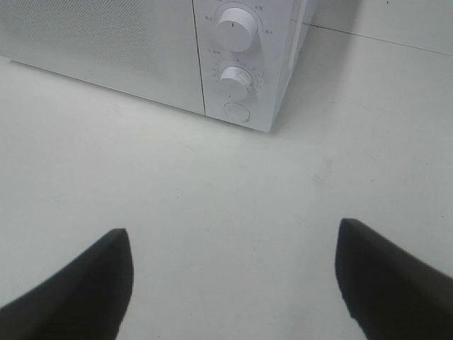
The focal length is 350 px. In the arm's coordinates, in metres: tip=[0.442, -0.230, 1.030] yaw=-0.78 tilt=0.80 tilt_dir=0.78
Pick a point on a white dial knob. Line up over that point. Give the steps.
White dial knob: pixel (236, 30)
Going straight down, the gripper lands at: (216, 301)
Offset right in the picture ≈ 0.015 m
Offset up in the picture ≈ 0.224 m
Picture right, in the arm's axes = (cos(yaw), sin(yaw)) = (cos(-0.78), sin(-0.78)) = (0.711, -0.703)
Picture up, in the arm's axes = (-sin(yaw), cos(yaw)) = (0.703, 0.711)
Move = offset right * picture right + offset up * picture up = 0.015 * (0.711, -0.703) + 0.224 * (0.703, 0.711) = (0.168, 0.149) m
Goal = tip + move = (0.442, -0.230) + (0.168, 0.149) = (0.610, -0.081) m
Length of the move = sqrt(0.168^2 + 0.149^2) = 0.225 m
Lined up before moving (within 0.02 m)? 0.225 >= 0.02, so no
